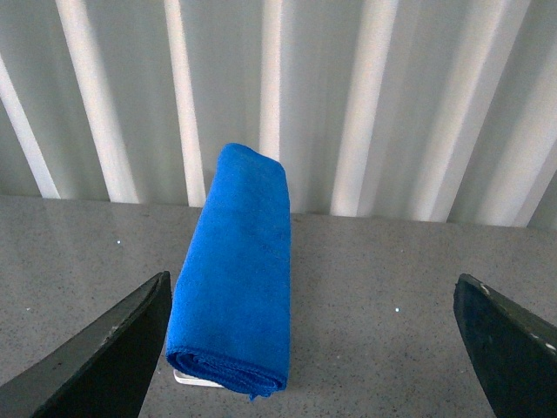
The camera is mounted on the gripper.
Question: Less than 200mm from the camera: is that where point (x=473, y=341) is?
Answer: Yes

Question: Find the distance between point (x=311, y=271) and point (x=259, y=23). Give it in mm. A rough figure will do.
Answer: About 383mm

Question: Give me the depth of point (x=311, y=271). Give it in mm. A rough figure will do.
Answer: About 539mm

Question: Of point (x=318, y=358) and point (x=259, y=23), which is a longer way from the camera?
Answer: Point (x=259, y=23)

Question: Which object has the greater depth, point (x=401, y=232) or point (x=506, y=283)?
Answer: Point (x=401, y=232)

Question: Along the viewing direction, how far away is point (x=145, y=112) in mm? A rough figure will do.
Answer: About 618mm

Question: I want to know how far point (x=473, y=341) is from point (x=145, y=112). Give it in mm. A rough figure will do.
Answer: About 638mm

